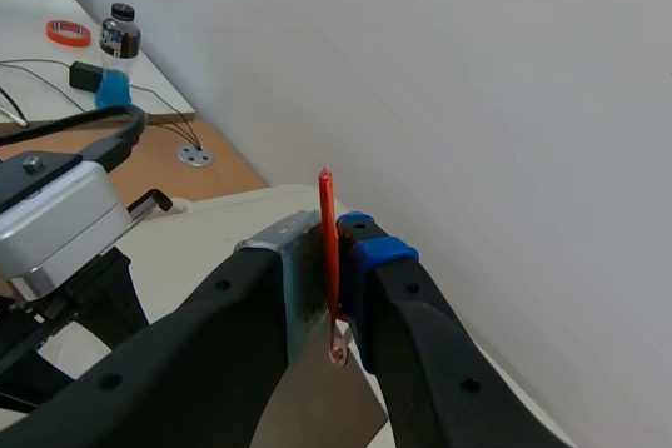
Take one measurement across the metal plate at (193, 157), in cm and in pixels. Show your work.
Real span ≈ 7.4 cm
Edge pixels: (176, 152), (213, 160)
Span in the image = √((213 − 176)² + (160 − 152)²) = 38 px
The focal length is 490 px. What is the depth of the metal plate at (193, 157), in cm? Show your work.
Distance = focal length × real span ÷ span in the image = 490 × 7.4 ÷ 38 = 95.4 cm
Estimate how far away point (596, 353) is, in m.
0.660
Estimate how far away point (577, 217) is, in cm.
63.8
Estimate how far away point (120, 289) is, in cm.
21.7
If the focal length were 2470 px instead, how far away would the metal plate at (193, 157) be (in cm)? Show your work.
Distance = focal length × real span ÷ span in the image = 2470 × 7.4 ÷ 38 = 481.0 cm
